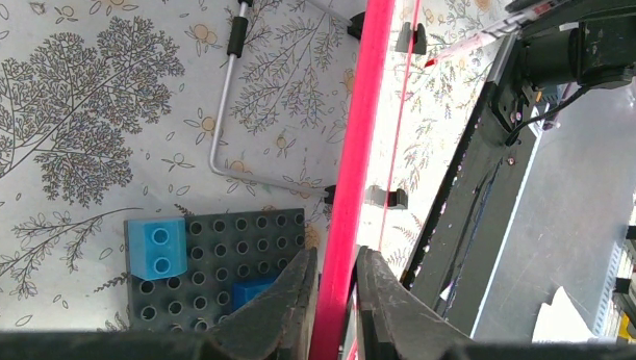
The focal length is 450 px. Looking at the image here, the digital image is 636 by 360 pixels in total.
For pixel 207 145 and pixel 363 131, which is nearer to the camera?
pixel 363 131

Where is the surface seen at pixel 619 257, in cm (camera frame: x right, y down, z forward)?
(55.8, 14.3, 78.0)

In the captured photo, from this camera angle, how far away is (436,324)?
0.272ft

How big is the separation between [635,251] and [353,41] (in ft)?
2.50

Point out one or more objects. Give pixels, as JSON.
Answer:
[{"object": "metal wire stand", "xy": [237, 40]}]

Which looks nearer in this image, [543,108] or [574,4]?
[574,4]

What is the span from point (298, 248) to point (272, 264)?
0.02 metres

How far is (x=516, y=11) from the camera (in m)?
0.25

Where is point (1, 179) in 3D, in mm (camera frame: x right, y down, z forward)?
(-163, 0, 240)

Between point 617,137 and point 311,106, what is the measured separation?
0.69 metres

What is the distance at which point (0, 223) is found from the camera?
0.784 ft

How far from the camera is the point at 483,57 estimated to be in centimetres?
51.3

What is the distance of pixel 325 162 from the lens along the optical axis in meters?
0.37

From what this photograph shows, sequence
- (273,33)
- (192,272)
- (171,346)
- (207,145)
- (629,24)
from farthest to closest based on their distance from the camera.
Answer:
(629,24)
(273,33)
(207,145)
(192,272)
(171,346)

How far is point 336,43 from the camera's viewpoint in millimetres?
378

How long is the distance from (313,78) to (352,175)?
27.1 cm

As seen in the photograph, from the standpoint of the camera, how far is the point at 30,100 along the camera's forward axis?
24.9 cm

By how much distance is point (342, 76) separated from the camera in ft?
1.25
